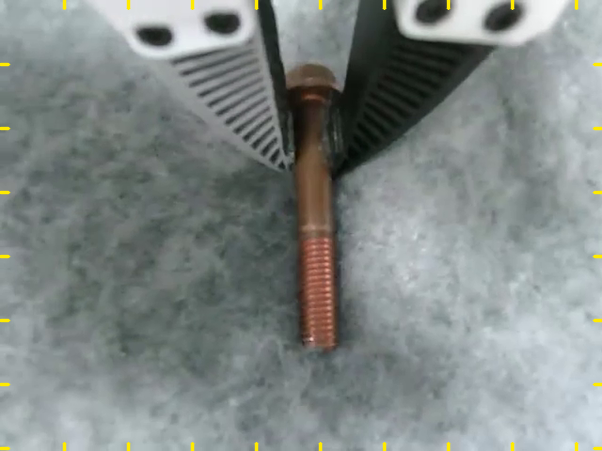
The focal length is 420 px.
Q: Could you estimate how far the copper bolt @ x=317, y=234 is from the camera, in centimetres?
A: Roughly 10.4 cm
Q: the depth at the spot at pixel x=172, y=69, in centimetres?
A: Roughly 8.3 cm
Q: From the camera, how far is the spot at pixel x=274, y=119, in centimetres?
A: Roughly 9.9 cm
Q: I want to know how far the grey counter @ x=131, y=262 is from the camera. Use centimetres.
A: Roughly 9.9 cm
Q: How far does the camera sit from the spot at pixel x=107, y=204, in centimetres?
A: Roughly 10.3 cm
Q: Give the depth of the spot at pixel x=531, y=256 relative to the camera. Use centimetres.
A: Roughly 11.1 cm
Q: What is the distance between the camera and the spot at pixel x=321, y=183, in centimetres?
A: Roughly 10.9 cm
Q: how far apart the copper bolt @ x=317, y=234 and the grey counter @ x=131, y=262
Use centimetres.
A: Roughly 4.4 cm
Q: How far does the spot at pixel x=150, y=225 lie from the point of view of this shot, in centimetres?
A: Roughly 10.2 cm
